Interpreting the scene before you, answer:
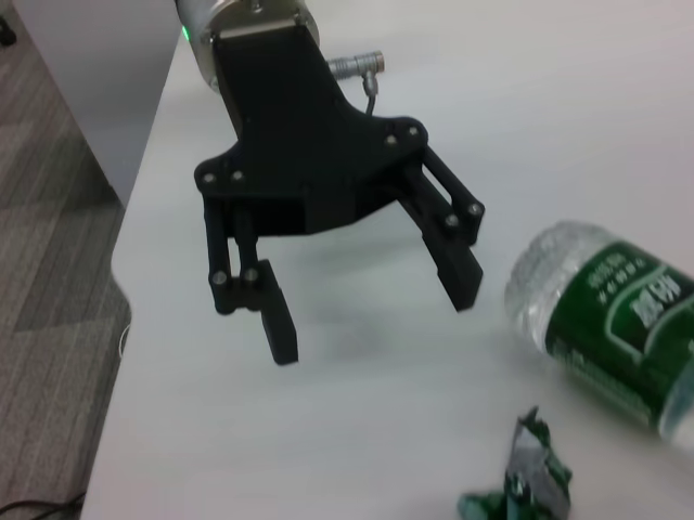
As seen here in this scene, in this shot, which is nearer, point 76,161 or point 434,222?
point 434,222

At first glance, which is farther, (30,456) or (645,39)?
(30,456)

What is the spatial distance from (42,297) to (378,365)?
1446 mm

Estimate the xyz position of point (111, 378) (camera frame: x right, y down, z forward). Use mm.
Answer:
(-495, 238, 1348)

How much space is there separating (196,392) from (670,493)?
8.51 inches

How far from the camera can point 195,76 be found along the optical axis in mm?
572

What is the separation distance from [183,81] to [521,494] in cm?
45.8

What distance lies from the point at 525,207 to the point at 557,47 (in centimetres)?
18.6

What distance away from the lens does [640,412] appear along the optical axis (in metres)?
0.254

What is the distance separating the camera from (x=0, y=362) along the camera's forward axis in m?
1.436

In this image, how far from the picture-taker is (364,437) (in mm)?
298

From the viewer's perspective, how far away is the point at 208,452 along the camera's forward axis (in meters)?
0.305

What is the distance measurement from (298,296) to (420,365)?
0.085m

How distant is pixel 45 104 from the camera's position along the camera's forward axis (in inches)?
88.92

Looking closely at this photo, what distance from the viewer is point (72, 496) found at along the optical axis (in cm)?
116.3

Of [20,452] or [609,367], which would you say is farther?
[20,452]

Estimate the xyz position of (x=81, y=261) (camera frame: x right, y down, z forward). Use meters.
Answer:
(-0.673, -0.001, 1.634)

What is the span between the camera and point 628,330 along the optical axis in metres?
0.250

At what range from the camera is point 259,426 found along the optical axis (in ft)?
1.019

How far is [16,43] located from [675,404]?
118.19 inches

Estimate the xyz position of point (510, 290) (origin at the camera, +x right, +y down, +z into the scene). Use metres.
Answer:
(0.070, 0.013, 0.296)

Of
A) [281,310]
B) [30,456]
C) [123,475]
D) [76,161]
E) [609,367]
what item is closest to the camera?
[281,310]

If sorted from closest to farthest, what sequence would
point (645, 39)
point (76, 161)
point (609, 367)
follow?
point (609, 367), point (645, 39), point (76, 161)
